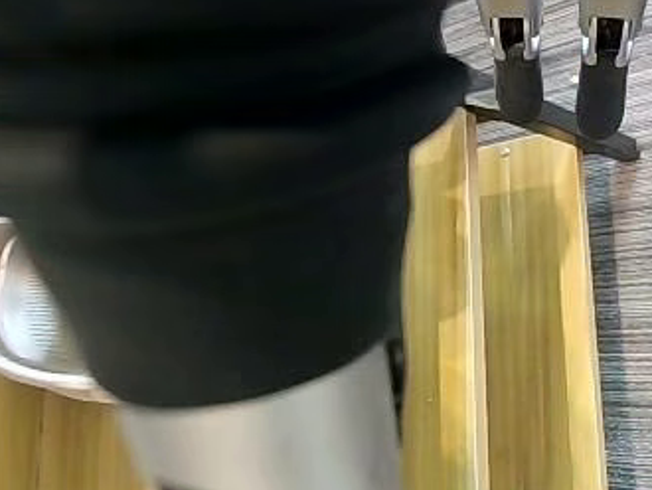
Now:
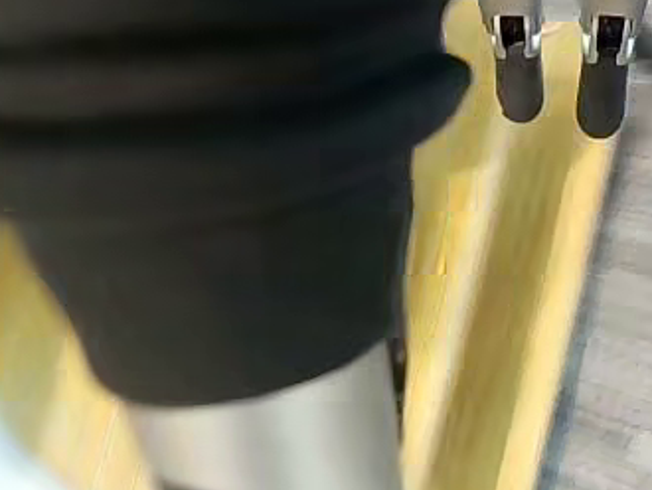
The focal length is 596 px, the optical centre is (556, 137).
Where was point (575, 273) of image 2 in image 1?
[597, 367]
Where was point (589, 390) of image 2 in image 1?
[650, 474]
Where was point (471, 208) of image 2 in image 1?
[465, 346]
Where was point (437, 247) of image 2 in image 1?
[444, 391]
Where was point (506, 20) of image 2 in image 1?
on the gripper
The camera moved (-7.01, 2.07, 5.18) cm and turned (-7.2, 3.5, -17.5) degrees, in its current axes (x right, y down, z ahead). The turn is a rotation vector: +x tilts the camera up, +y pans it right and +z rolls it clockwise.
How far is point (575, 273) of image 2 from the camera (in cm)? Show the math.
Match in image 1: (597, 367)
Lens distortion: small
With the camera's turn undone = (597, 367) rotated by (7.2, -3.5, 17.5) degrees = (503, 282)
Disparity in x = 503 - 575 = -72 px
Pixels from centre = 503 - 556 = -53 px
Depth = (focal length * move right - pixels from centre * move ahead) / disparity = (596 * (-7.01) - (-53) * 5.18) / (-72) = (-4177.96 - (-274.54)) / (-72) = -3903.42 / (-72) = 54.2 cm
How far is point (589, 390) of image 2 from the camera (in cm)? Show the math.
Match in image 1: (650, 474)
Lens distortion: small
With the camera's turn undone = (650, 474) rotated by (7.2, -3.5, 17.5) degrees = (521, 388)
Disparity in x = 521 - 589 = -68 px
Pixels from centre = 521 - 556 = -35 px
Depth = (focal length * move right - pixels from centre * move ahead) / disparity = (596 * (-7.01) - (-35) * 5.18) / (-68) = (-4177.96 - (-181.3)) / (-68) = -3996.66 / (-68) = 58.8 cm
